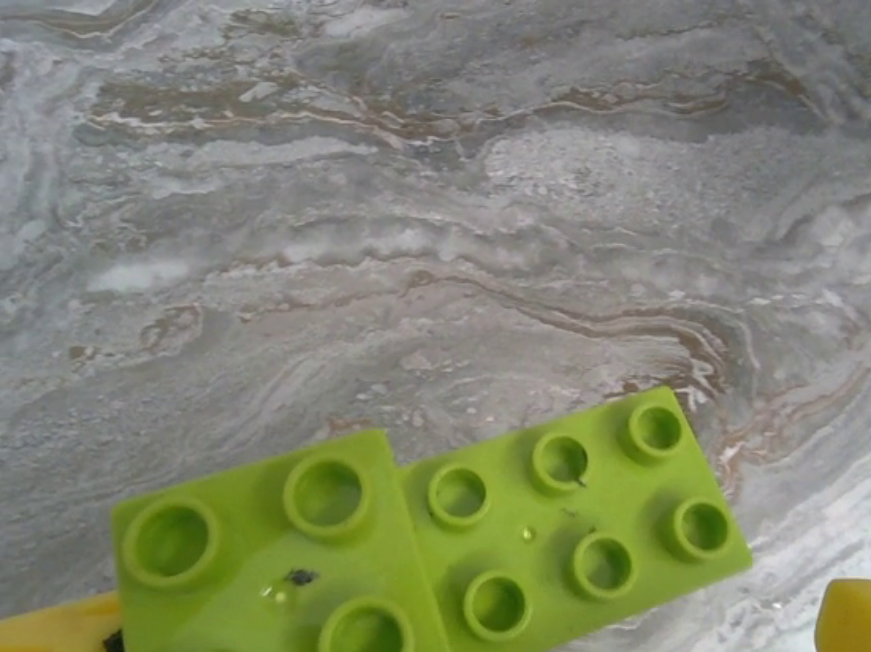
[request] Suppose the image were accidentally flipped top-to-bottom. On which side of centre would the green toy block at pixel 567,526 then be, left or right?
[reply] right
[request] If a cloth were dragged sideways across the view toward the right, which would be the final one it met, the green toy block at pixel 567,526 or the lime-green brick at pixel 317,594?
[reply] the green toy block
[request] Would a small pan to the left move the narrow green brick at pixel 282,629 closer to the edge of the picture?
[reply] no
